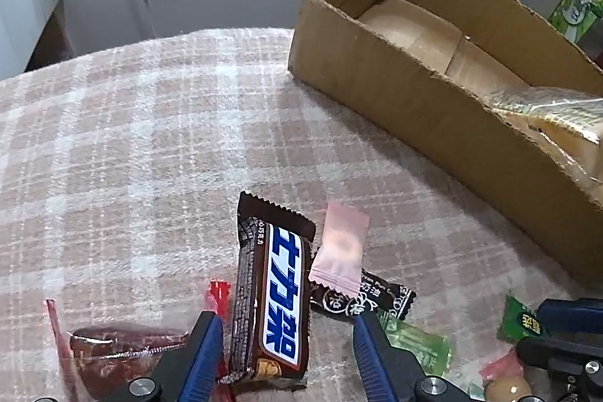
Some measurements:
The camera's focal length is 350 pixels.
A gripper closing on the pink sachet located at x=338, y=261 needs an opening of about 19 millimeters.
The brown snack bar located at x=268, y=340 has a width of 29 millimeters.
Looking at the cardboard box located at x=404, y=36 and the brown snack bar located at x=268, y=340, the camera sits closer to the brown snack bar.
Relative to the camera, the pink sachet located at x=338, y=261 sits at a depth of 145 millimeters.
